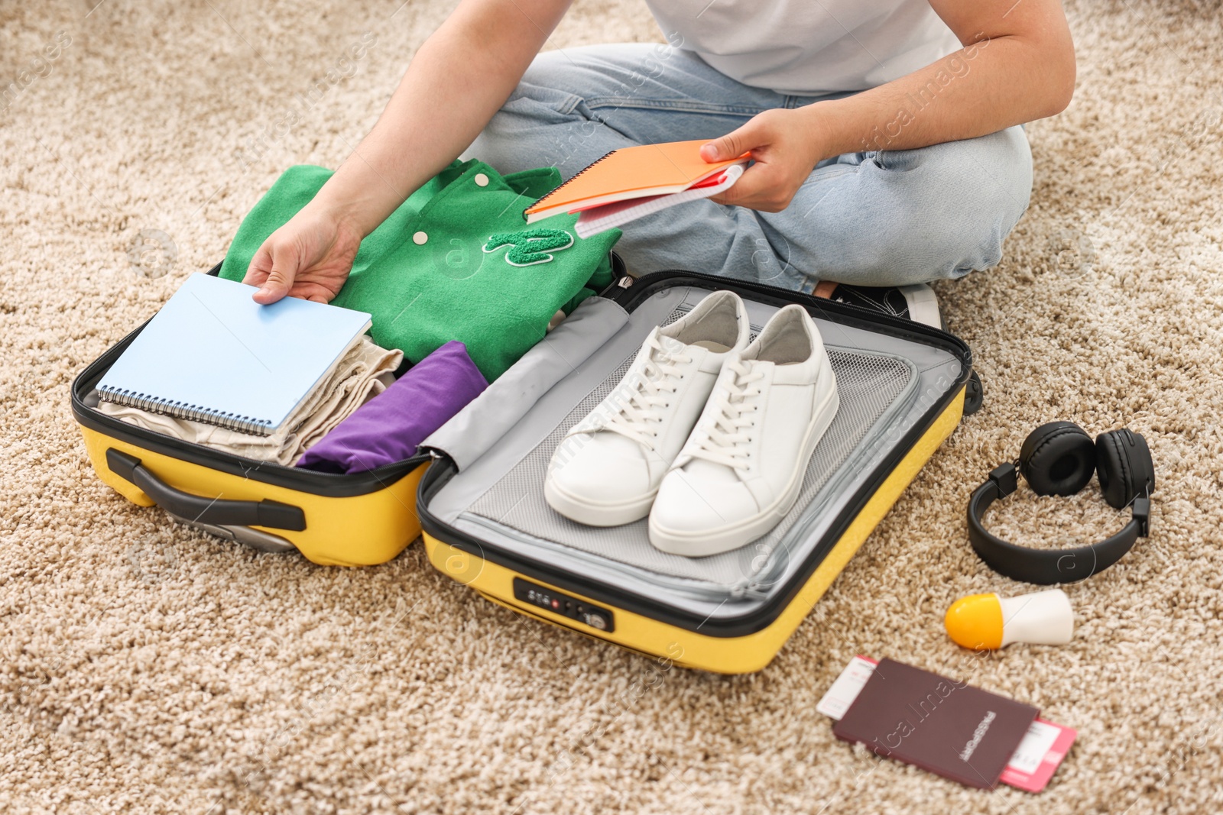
1. How wide is the white sneaker at (750, 442) from the gripper's point of view?
About 0.10 m.
2. How wide is the blue spiral notebook at (230, 357) from the gripper's point of view?
About 0.14 m.
3. How wide is the yellow suitcase at (623, 561) from the gripper's point of view?
About 0.33 m.
